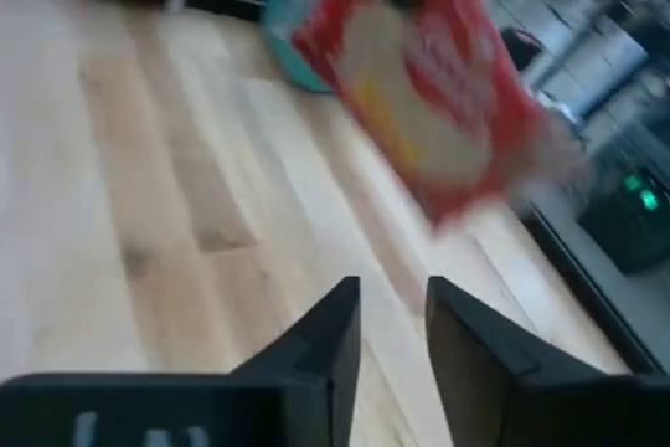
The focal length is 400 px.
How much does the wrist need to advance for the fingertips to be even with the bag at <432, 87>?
about 0.156 m

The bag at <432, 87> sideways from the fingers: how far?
0.033 m to the right

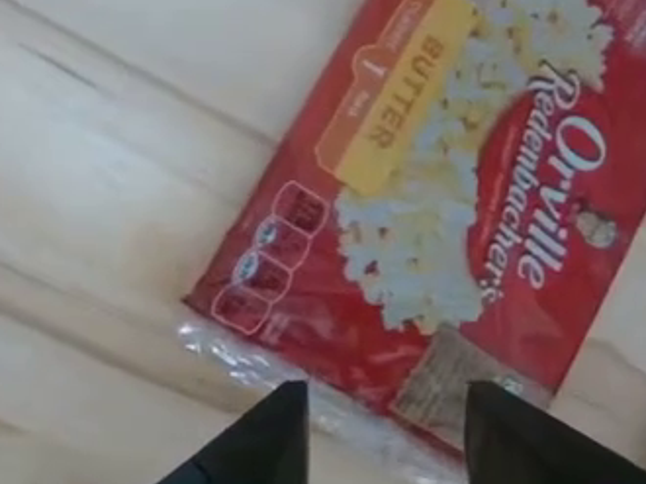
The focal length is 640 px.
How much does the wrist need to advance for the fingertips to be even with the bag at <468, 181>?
about 0.075 m

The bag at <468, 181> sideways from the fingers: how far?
0.026 m to the right

